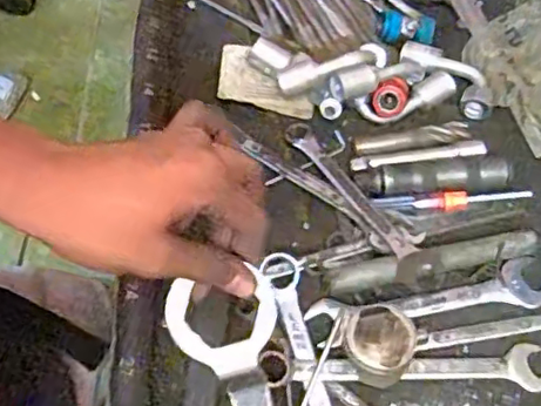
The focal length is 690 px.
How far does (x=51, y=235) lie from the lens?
0.34 m

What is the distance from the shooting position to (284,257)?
1.812 ft

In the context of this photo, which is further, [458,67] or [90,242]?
[458,67]

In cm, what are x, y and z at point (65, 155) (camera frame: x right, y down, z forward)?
(-10.0, -2.3, 34.9)

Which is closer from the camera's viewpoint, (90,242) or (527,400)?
(90,242)

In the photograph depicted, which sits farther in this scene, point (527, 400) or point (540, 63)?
point (540, 63)

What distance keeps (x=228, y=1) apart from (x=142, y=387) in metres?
0.39

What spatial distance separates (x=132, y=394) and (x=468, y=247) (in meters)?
0.28

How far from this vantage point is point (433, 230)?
57.2 centimetres

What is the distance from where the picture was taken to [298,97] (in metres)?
0.64

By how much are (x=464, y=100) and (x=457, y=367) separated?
241 mm

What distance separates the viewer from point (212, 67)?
663 mm

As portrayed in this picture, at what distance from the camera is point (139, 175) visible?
1.132 feet

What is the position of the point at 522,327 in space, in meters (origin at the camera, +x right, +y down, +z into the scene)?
(0.200, 0.099, 0.535)

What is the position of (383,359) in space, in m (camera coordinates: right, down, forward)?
(0.080, 0.111, 0.487)

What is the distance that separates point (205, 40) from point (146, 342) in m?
0.30

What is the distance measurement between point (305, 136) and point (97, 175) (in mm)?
300

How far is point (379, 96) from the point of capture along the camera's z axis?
0.60 m

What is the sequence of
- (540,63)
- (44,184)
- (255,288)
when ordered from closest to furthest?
(44,184) → (255,288) → (540,63)

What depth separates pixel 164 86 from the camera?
653mm

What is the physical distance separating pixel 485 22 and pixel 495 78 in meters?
0.09

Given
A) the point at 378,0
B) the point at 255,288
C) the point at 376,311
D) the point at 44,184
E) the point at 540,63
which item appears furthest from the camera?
the point at 378,0

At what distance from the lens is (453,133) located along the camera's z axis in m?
0.61
